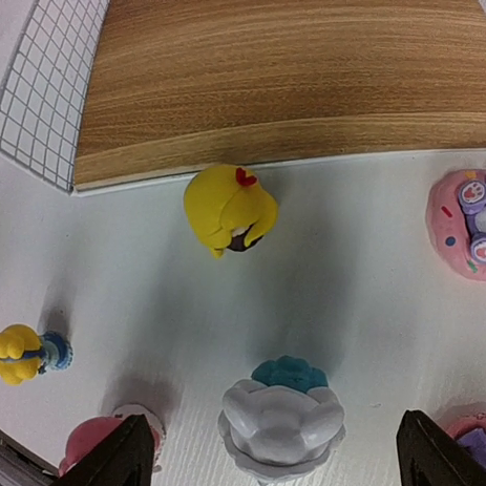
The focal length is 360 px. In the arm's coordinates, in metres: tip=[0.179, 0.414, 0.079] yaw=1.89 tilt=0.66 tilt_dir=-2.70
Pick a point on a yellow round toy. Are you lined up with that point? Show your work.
Yellow round toy: pixel (229, 209)
Spot straight below the gripper: (279, 422)
Offset right in the picture ≈ -0.020 m
Offset up in the picture ≈ 0.076 m
Picture right, in the arm's axes = (cos(yaw), sin(yaw)) = (cos(1.89), sin(1.89)) = (-0.314, 0.949)
Picture up, in the arm's axes = (-sin(yaw), cos(yaw)) = (-0.949, -0.314)
Move = offset right × picture right + offset up × picture up = -0.020 × (-0.314, 0.949) + 0.076 × (-0.949, -0.314) = (-0.066, -0.043) m
Goal = tip + move = (0.179, 0.414) + (-0.066, -0.043) = (0.113, 0.371) m
Distance to move = √((-0.066)² + (-0.043)²) = 0.079 m
Lined up (within 0.02 m)? 0.079 ≥ 0.02, so no
